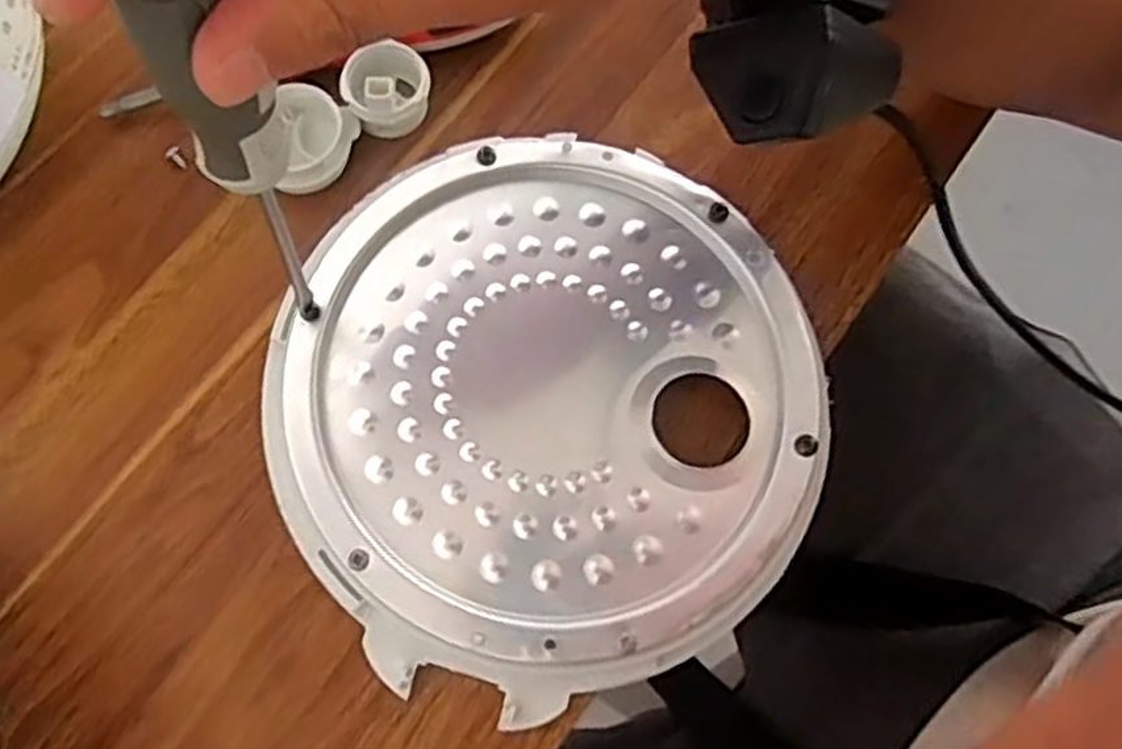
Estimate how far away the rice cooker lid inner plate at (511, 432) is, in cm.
31.7
